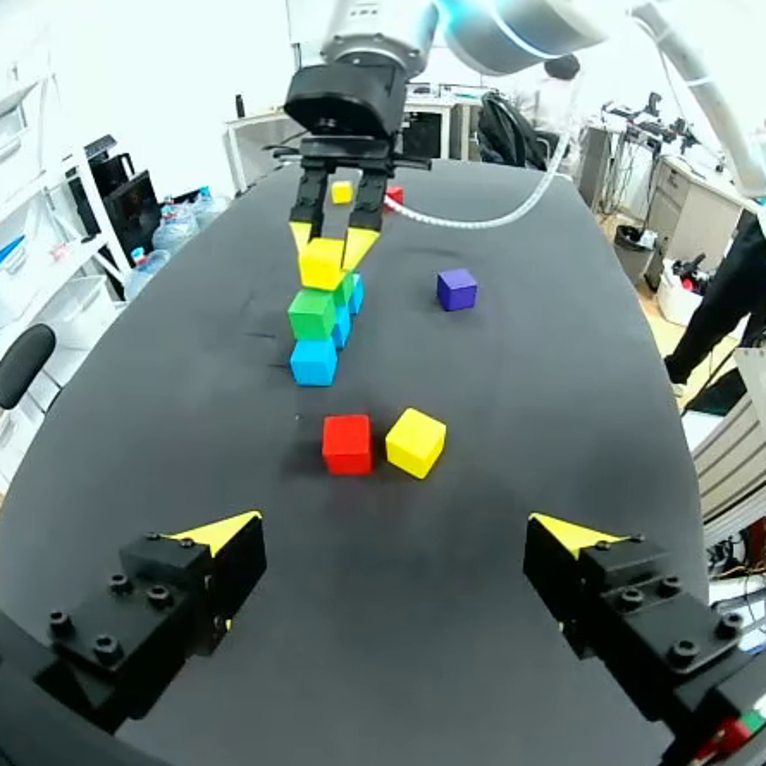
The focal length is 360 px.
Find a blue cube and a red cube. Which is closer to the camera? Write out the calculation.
Blue cube: at (314, 362), depth ~ 28.1 cm
Red cube: at (348, 446), depth ~ 23.1 cm
Comparison: 23.1 < 28.1
Closer to the camera: red cube
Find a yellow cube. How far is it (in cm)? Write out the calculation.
Position in the image: (413, 443)
Opposite edges: (399, 467), (429, 417)
Apparent span = sqrt((429 - 399)**2 + (467 - 417)**2) = 58 px
Real span ~ 4.0 cm
Depth = focal length * real span / apparent span = 360 * 4.0 / 58 = 24.8 cm
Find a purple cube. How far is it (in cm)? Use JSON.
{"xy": [455, 283], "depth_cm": 33.9}
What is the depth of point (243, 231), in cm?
51.2
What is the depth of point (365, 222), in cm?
26.0
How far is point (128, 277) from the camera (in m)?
1.188
